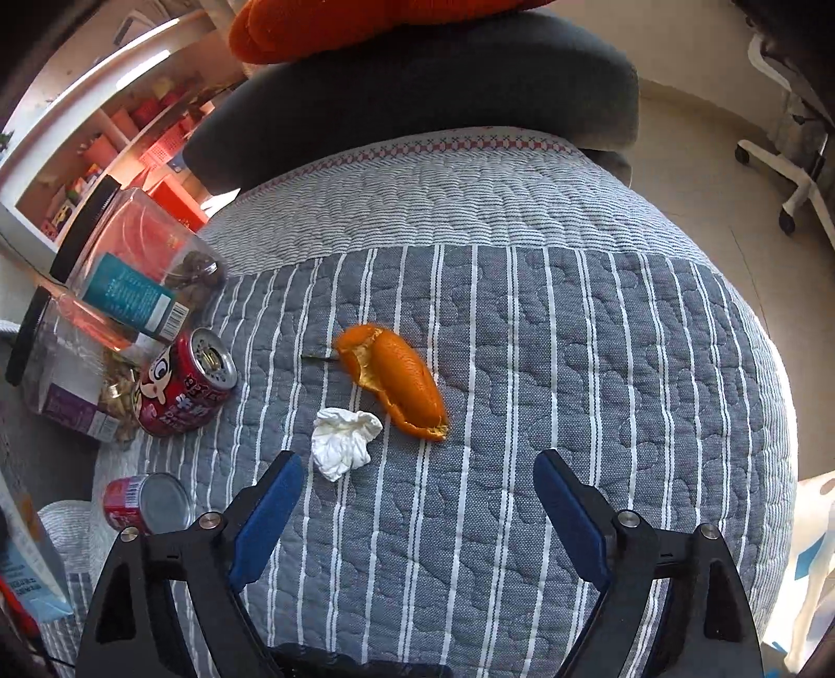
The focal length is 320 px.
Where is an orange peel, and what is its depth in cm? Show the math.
Pixel: (397, 381)
Opposite edges: (348, 328), (447, 432)
Apparent span = sqrt((447 - 348)^2 + (432 - 328)^2) = 144 px
True span ≈ 7.1 cm
Depth = focal length * true span / apparent span = 320 * 7.1 / 144 = 15.8 cm
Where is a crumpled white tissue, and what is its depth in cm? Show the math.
Pixel: (345, 441)
Opposite edges: (340, 478), (350, 410)
Apparent span = sqrt((350 - 340)^2 + (478 - 410)^2) = 69 px
True span ≈ 3.5 cm
Depth = focal length * true span / apparent span = 320 * 3.5 / 69 = 16.2 cm
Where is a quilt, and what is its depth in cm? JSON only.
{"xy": [600, 365], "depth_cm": 14.5}
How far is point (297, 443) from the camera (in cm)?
17.6
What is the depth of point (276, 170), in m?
0.296
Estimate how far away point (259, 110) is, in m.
0.233
